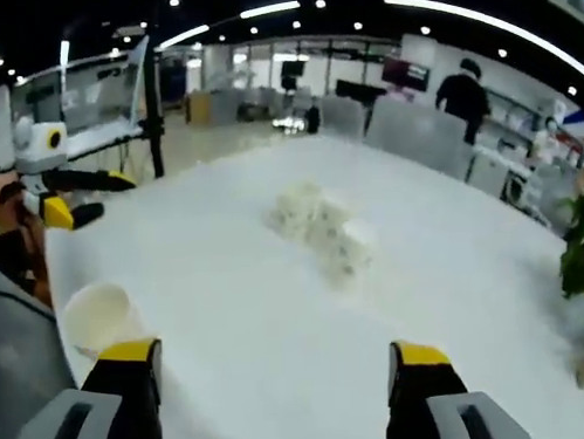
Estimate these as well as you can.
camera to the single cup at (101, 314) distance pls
Looks like 0.5 feet.
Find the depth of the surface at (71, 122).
The depth is 10.7 feet.
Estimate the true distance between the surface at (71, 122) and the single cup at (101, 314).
About 18.5 feet, straight-line.
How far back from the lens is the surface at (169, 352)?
Depth: 0.7 feet.
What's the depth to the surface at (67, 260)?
I'd say 1.0 feet.
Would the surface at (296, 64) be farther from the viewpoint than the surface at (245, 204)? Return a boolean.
true
